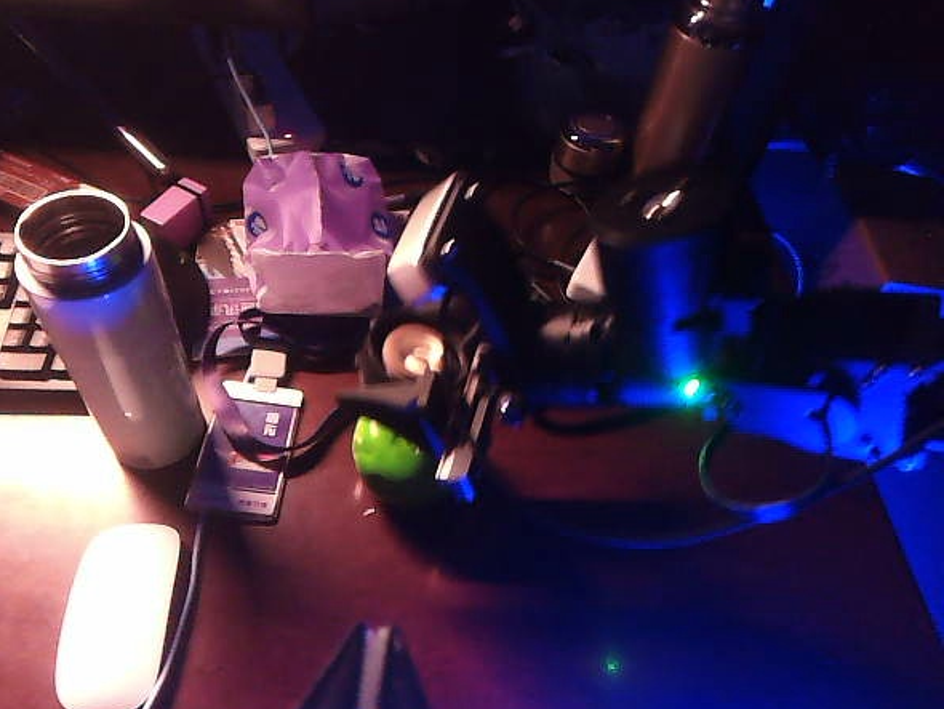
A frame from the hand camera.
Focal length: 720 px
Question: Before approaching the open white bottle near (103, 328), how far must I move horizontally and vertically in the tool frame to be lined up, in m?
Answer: Left by 0.177 m, down by 0.102 m

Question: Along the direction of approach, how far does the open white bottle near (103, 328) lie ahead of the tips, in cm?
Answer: ~28.0 cm

